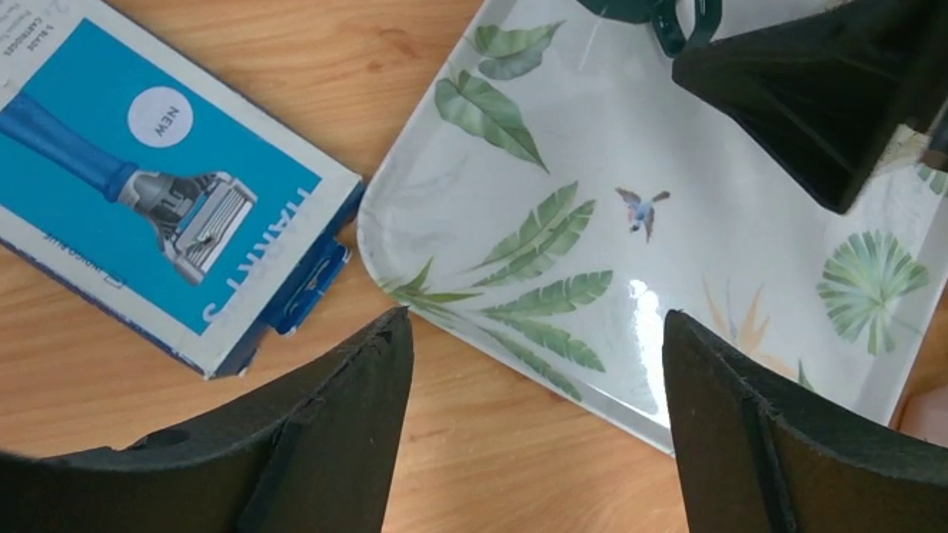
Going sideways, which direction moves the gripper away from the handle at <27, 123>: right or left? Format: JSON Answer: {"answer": "right"}
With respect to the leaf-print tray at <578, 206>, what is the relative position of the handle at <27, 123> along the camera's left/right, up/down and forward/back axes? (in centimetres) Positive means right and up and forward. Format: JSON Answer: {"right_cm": -25.2, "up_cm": 3.4, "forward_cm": -6.4}
